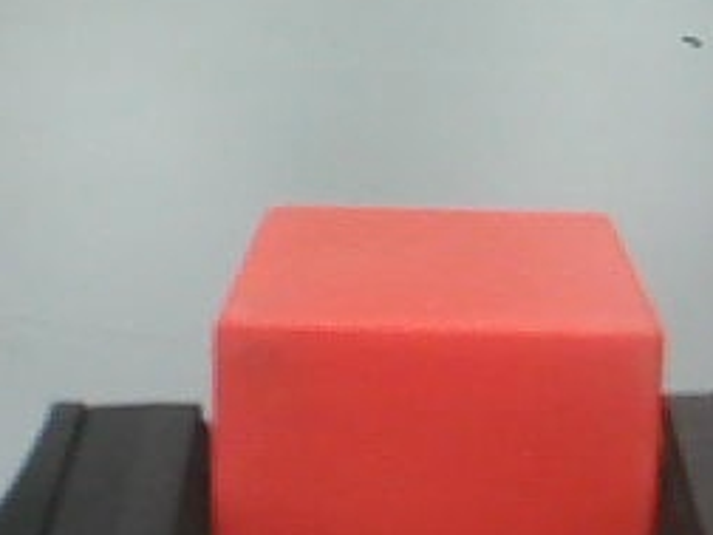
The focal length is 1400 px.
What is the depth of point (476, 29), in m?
2.058
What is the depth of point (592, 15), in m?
2.096
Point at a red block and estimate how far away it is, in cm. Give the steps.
Position in the image: (437, 380)
Edges: (216, 463), (654, 474)
Size in pixels = √((654 − 216)² + (474 − 463)²) = 438 px
Actual size ≈ 3.4 cm
Distance = focal length × actual size ÷ size in pixels = 1400 × 3.4 ÷ 438 = 10.9 cm
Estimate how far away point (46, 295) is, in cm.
156.3
